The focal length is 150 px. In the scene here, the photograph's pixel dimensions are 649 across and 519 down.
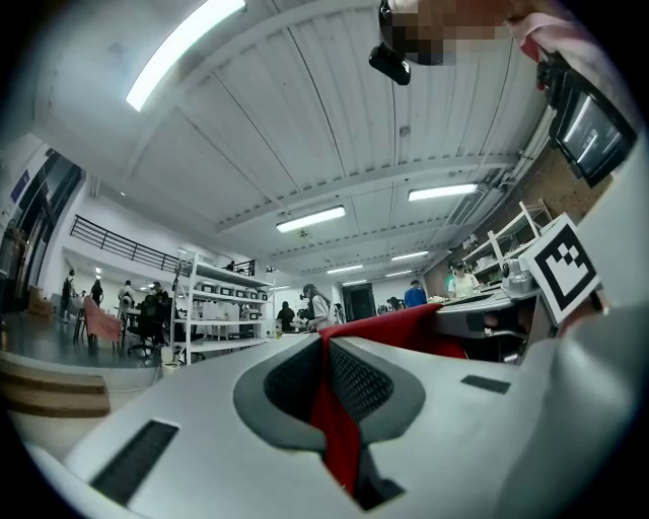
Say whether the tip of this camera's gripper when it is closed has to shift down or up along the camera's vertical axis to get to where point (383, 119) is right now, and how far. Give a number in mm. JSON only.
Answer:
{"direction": "up", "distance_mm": 1576}

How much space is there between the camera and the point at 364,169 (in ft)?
6.569

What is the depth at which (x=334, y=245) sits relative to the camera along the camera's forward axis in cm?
398.3

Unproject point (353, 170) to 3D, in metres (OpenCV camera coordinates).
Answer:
(0.430, -1.209, 2.014)

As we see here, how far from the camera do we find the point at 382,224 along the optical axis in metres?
3.431

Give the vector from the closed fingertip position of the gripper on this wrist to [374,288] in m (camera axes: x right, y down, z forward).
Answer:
(1.951, 1.239, 5.490)

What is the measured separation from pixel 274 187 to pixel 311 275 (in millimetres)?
3660

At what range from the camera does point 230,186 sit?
6.467ft

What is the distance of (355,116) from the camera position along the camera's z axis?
1291 mm

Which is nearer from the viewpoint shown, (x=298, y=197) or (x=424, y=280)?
(x=298, y=197)

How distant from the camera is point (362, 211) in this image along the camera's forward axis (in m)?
2.928

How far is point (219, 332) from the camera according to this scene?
4438mm

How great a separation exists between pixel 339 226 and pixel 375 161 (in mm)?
1683

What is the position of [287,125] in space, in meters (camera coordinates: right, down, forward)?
(-0.390, -1.409, 1.339)

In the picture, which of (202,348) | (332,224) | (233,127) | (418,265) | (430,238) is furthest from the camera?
(418,265)

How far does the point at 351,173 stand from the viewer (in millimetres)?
2064

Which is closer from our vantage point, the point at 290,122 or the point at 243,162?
the point at 290,122

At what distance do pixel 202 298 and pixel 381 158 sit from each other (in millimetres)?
3492

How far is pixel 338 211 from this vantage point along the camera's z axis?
227.3 centimetres

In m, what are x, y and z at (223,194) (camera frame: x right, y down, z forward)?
(-1.592, -0.969, 2.091)

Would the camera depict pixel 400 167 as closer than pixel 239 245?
Yes

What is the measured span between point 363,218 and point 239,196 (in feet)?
7.916

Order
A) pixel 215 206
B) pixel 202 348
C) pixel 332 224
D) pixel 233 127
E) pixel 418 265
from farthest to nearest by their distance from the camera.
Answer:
pixel 418 265 → pixel 332 224 → pixel 215 206 → pixel 202 348 → pixel 233 127

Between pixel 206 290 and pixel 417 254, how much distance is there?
17.790ft

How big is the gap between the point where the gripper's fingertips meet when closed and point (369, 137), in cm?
211.9

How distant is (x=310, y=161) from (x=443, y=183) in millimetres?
2363

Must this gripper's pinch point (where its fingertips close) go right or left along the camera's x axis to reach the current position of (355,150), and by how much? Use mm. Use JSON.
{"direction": "right", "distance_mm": 400}
